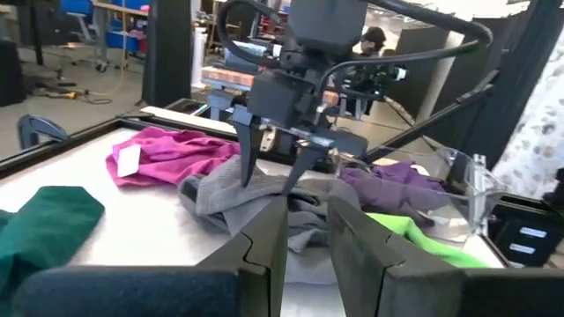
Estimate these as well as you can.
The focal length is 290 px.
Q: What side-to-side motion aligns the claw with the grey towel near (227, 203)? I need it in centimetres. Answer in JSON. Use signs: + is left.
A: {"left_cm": 8.2}
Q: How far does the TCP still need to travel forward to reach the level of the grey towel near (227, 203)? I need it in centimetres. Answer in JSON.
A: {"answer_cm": 22.2}
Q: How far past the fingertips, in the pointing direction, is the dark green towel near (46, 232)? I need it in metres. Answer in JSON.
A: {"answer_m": 0.125}
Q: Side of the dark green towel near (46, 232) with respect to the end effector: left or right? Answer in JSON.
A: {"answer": "left"}
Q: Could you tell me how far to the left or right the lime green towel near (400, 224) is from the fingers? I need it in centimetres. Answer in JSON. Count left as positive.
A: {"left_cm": -14.3}
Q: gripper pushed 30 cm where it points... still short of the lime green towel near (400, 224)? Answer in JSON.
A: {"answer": false}
